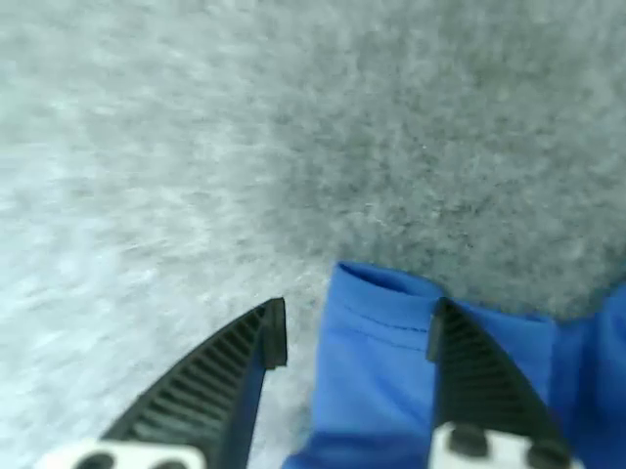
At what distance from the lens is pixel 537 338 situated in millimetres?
131

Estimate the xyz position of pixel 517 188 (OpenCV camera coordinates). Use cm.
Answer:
(6.2, -1.4, 13.3)

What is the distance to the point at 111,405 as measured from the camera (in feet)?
0.54

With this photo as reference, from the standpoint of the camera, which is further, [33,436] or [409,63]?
[33,436]

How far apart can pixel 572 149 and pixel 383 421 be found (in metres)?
0.10

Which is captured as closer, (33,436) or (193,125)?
(193,125)

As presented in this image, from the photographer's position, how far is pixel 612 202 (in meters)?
0.13

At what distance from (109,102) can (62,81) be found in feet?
0.05

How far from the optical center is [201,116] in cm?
13.6

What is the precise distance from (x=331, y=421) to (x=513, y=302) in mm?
71

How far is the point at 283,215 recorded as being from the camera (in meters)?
0.14

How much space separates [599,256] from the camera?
0.14 m

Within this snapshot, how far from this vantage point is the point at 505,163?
0.13 m

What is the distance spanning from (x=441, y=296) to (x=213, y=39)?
10.4 cm

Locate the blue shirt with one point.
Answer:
[391, 371]

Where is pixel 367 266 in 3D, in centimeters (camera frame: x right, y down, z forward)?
(1.8, 1.0, 14.2)

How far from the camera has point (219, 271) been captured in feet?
0.48
